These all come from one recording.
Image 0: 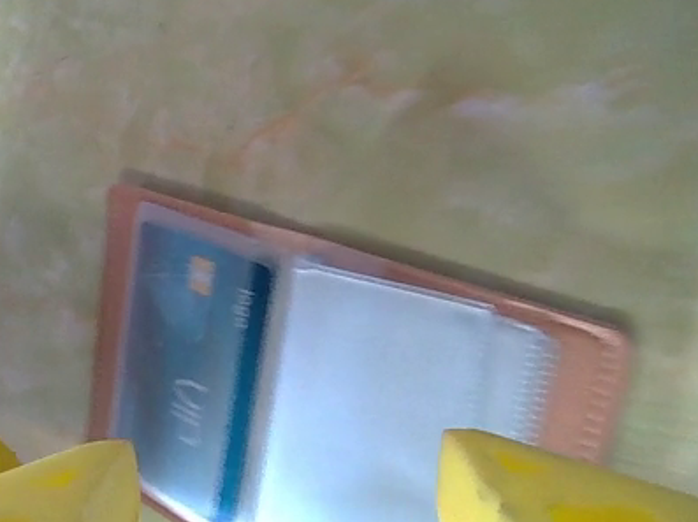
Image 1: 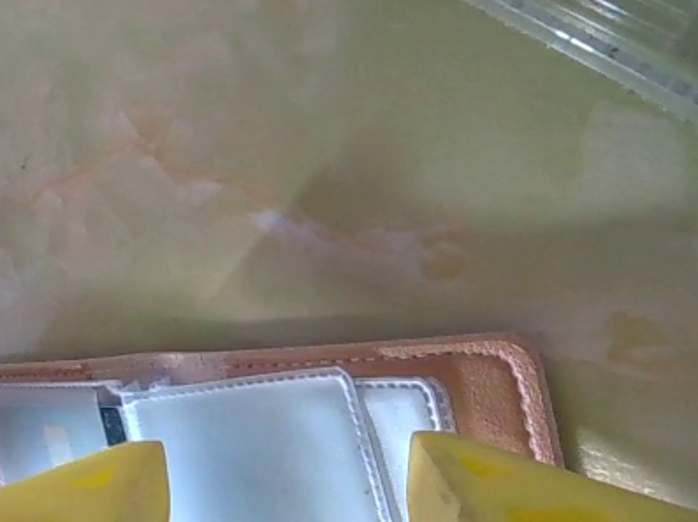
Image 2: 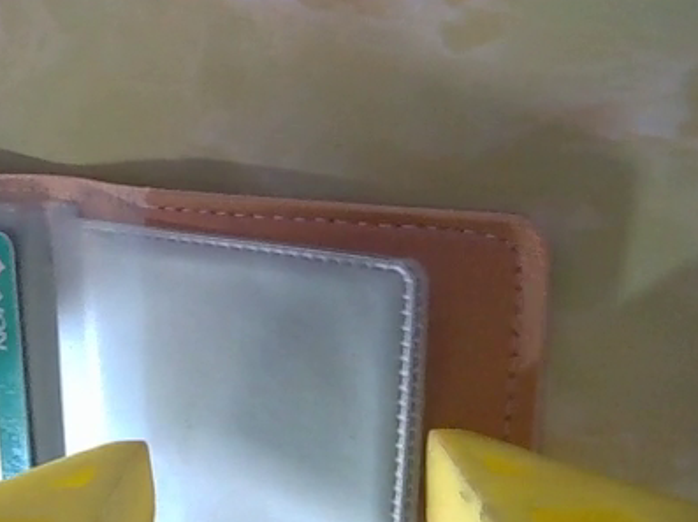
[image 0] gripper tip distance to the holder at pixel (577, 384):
0.087 m
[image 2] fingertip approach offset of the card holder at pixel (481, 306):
0.007 m
